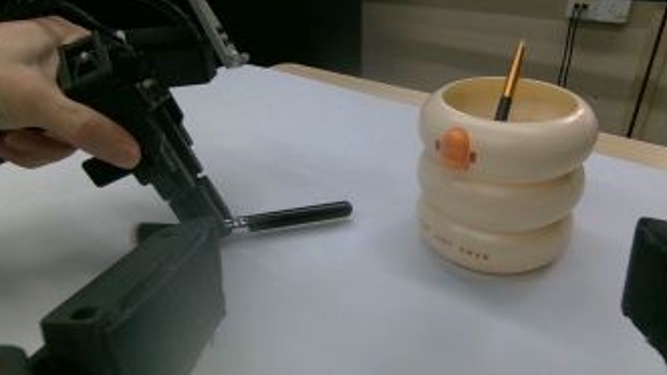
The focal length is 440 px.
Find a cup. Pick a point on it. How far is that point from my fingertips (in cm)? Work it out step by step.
Where the fingertips would meet: at (416, 229), depth ≈ 11.2 cm
Cup: at (500, 168), depth ≈ 22.4 cm
Ahead = object depth - fingertip depth = 22.4 - 11.2 = 11.2 cm
Right of the fingertips ≈ 5.2 cm
Down from the fingertips ≈ -2.5 cm
Distance = sqrt(ahead^2 + right^2 + down^2) = sqrt(11.2^2 + 5.2^2 + (-2.5)^2) = 12.6 cm
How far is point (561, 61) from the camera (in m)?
1.388
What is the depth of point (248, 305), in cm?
25.5
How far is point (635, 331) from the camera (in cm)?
23.2
